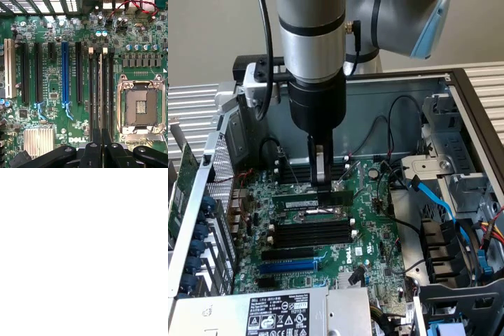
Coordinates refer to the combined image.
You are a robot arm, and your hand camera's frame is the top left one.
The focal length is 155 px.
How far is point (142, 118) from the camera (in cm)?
23.9
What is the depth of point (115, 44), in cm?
23.7
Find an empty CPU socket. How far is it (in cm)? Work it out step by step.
Position in the image: (142, 107)
Edge pixels: (141, 89), (141, 126)
Span in the image = 126 - 89 = 37 px
True span ≈ 5.8 cm
Depth = focal length × true span / span in the image = 155 × 5.8 / 37 = 24.3 cm
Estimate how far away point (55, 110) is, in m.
0.238
